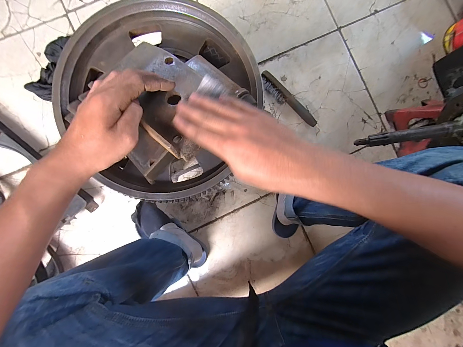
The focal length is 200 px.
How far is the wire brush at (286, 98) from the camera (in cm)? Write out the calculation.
Edges: (261, 75), (316, 124)
Physical span across the line of sight ≈ 24.1 cm
Apparent span = √((316 - 261)² + (124 - 75)²) = 74 px
Depth = focal length × physical span / apparent span = 200 × 24.1 / 74 = 65.1 cm
